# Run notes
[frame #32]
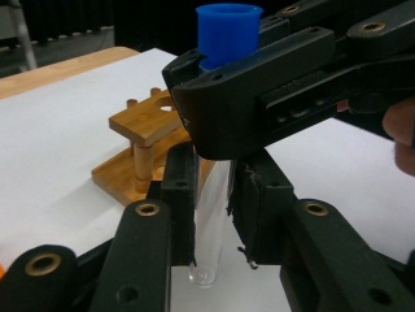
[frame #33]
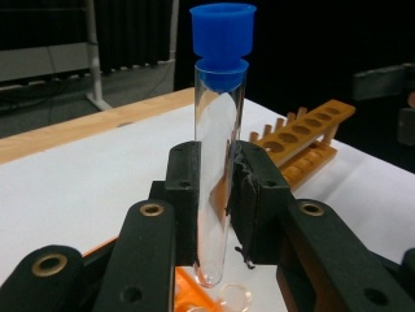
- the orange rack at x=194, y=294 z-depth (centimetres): 19.4
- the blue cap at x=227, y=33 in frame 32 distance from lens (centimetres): 6.9
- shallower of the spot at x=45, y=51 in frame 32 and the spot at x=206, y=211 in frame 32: spot at x=206, y=211 in frame 32
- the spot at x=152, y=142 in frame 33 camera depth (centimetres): 42.5
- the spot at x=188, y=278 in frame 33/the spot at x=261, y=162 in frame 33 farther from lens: spot at x=188, y=278 in frame 33
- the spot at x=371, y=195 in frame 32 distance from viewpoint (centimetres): 29.8
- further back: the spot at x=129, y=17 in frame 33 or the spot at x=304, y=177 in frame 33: spot at x=129, y=17 in frame 33
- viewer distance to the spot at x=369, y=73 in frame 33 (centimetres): 26.8
